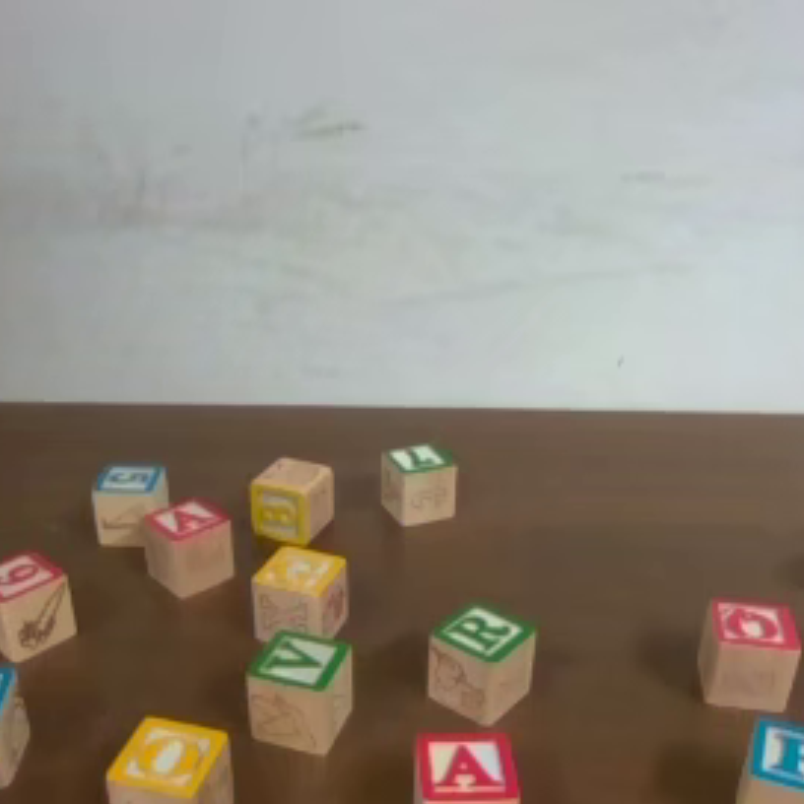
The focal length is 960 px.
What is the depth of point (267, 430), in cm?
59.6
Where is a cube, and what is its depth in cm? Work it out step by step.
Position in the image: (167, 778)
Opposite edges: (107, 774), (231, 802)
Size in the image = √((231 - 107)² + (802 - 774)²) = 127 px
Actual size ≈ 4.2 cm
Depth = focal length · actual size / size in the image = 960 · 4.2 / 127 = 31.7 cm
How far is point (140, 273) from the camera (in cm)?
58.5
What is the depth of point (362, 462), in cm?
55.6
